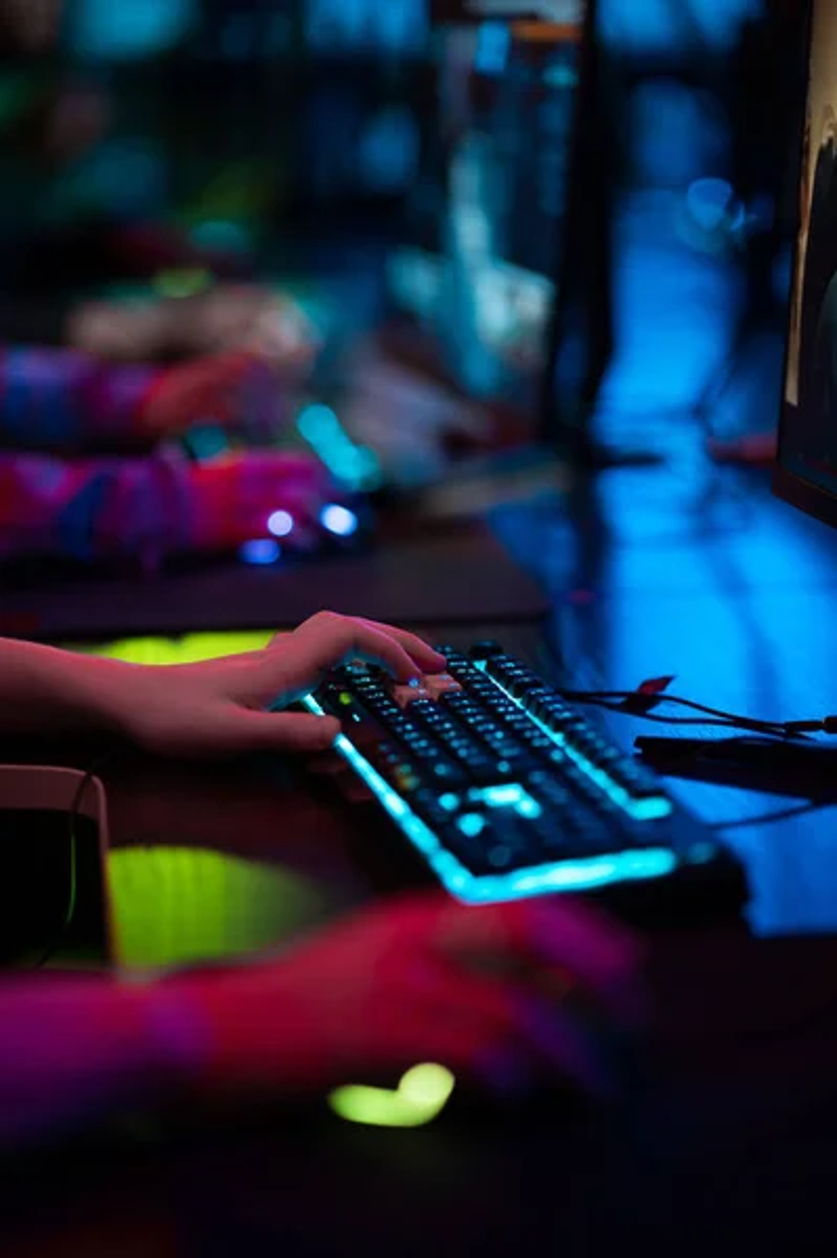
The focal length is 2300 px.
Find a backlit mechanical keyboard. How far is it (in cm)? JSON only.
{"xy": [508, 783], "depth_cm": 134.9}
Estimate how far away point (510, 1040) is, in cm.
110.0
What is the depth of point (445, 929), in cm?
112.9
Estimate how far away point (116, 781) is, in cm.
148.4
